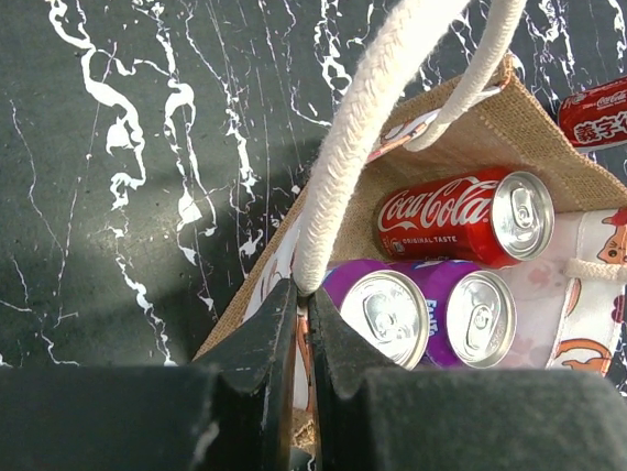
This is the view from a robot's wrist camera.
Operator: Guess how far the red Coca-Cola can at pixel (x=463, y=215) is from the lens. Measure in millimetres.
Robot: approx. 255 mm
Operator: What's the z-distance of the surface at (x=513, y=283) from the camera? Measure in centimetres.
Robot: approx. 28.8 cm
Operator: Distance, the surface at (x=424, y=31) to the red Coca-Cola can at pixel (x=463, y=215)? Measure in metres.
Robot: approx. 0.192 m
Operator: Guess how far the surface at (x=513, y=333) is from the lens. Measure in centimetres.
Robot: approx. 24.6 cm
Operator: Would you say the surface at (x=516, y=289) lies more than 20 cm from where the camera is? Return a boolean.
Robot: true
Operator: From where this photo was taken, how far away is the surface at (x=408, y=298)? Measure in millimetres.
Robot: approx. 217 mm
